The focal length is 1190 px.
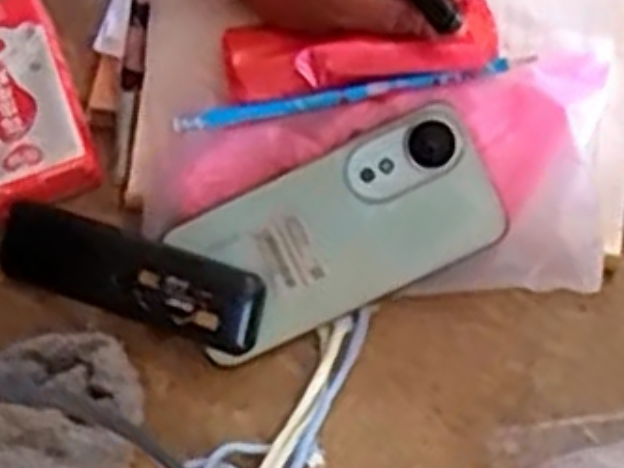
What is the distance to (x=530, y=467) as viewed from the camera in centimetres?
57.4

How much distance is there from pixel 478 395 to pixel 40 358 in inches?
8.41

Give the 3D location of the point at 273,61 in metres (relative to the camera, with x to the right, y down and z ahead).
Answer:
(-0.019, -0.086, 0.588)

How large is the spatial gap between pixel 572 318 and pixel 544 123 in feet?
0.33

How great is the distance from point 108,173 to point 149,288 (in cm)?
8.3

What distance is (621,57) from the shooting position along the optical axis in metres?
0.62

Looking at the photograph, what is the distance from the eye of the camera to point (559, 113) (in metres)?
0.58

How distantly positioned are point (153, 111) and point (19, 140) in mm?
70

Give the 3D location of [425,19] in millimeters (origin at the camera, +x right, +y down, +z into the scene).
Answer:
(57, -107, 588)

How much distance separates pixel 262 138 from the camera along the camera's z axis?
1.955ft

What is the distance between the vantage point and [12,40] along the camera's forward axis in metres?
0.62

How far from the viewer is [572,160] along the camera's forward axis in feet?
1.90

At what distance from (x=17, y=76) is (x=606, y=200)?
1.016ft

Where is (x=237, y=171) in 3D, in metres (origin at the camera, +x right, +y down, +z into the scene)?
(-0.037, -0.031, 0.594)

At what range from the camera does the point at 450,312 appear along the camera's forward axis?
23.81 inches

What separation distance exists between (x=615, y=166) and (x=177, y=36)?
0.24 m

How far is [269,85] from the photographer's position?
590 mm

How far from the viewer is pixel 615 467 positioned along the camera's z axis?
57.1cm
